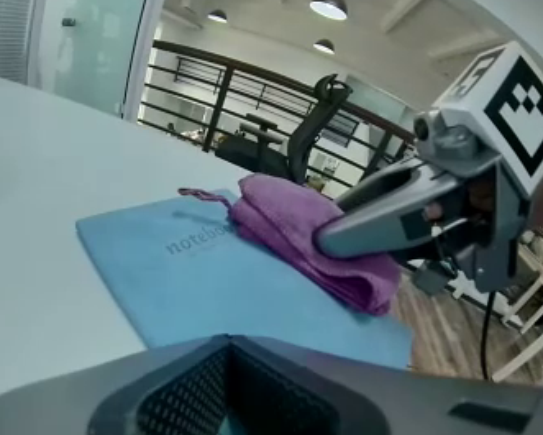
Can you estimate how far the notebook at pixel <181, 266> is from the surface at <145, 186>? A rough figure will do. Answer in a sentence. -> distance from the surface at <145, 186> to the notebook at pixel <181, 266> is roughly 0.11 meters
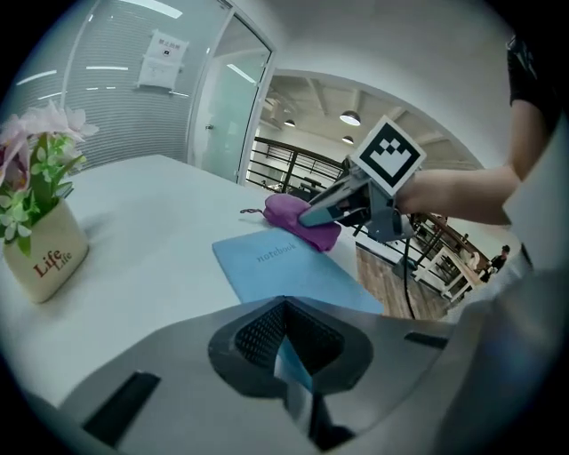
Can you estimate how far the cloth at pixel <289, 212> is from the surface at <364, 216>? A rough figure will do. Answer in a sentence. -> distance from the surface at <364, 216> to the cloth at pixel <289, 212> is roughly 0.12 meters
